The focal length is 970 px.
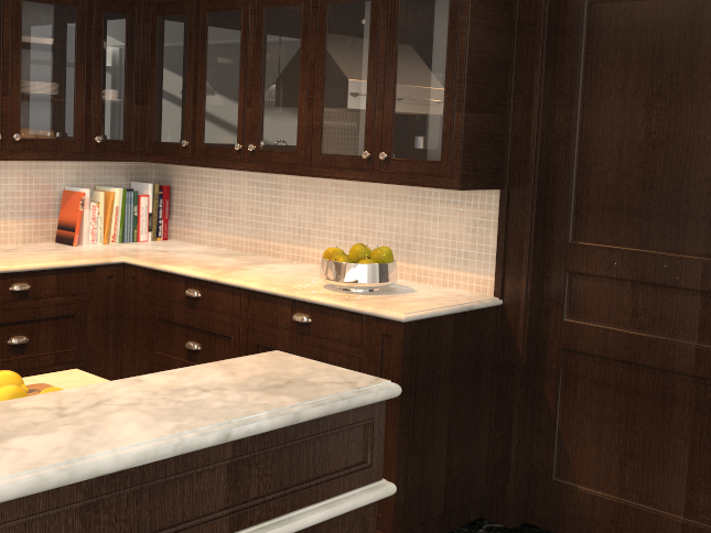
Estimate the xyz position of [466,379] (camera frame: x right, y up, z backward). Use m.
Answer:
(0.43, -0.44, -3.80)

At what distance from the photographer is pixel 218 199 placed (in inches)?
197

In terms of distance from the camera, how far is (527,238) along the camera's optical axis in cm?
379

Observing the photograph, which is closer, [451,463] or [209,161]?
[451,463]

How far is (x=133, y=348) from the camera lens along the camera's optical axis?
4.55 meters

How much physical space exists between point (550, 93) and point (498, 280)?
758 mm

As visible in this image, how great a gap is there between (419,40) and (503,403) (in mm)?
1471

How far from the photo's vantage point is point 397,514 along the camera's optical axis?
3559 mm

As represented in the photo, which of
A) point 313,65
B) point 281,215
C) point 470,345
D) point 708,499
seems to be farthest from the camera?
point 281,215

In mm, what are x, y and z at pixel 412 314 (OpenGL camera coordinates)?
(203, -169, -3469)

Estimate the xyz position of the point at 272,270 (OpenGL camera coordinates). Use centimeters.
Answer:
(-37, -2, -433)

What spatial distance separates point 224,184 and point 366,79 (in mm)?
1328

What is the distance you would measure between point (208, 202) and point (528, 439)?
2100mm

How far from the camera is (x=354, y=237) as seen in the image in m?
4.39

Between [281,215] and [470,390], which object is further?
[281,215]

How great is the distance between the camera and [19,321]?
4.19m

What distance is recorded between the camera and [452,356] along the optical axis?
371 centimetres

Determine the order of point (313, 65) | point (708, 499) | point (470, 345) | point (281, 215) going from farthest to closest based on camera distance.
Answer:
point (281, 215)
point (313, 65)
point (470, 345)
point (708, 499)

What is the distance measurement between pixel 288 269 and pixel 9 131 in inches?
55.6

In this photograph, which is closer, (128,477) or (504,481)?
(128,477)

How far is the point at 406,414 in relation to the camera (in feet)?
11.6

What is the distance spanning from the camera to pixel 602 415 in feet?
12.3

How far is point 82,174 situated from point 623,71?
281cm
